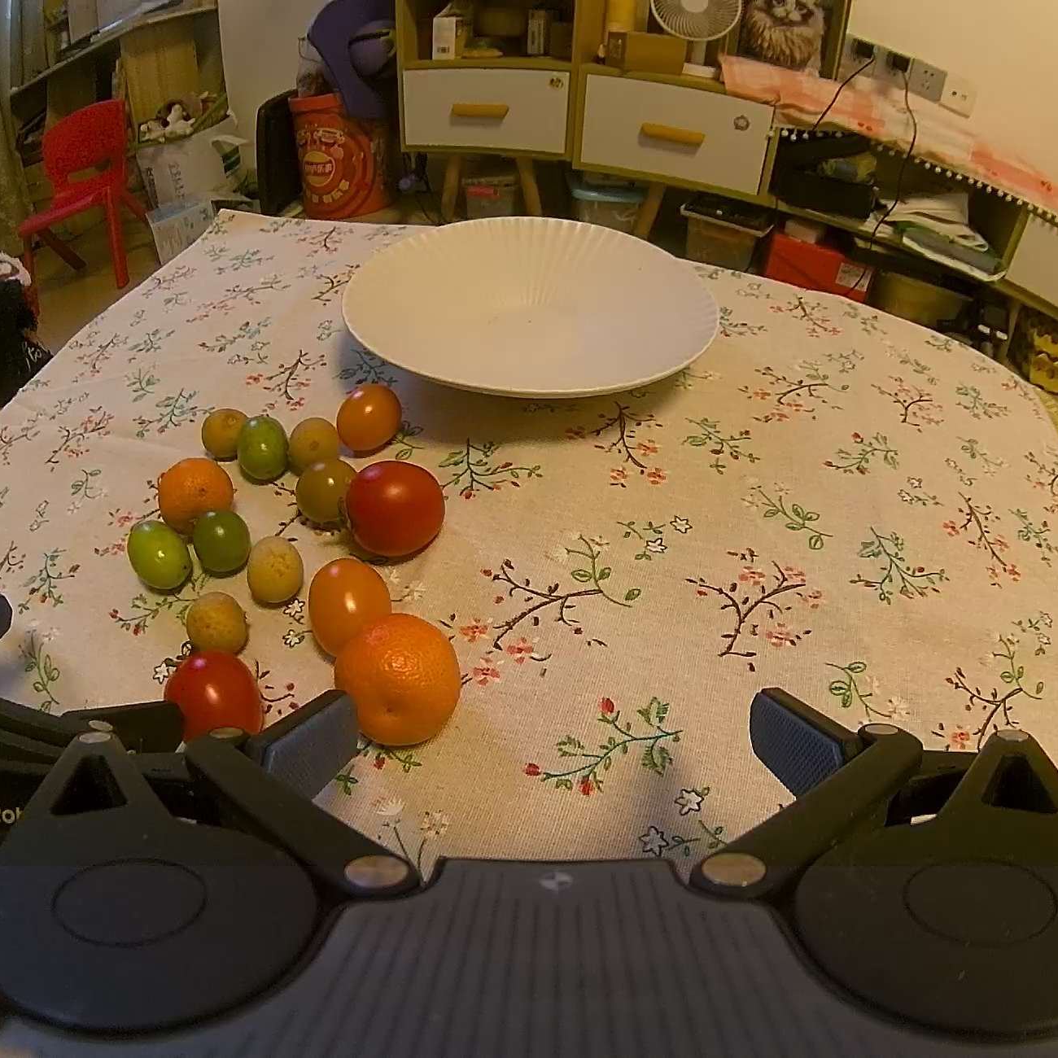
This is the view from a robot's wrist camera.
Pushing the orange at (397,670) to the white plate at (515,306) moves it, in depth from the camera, farther
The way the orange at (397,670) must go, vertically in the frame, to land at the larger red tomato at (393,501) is up.
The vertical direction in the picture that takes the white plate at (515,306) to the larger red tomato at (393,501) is down.
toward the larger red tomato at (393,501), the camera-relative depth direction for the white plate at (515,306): closer
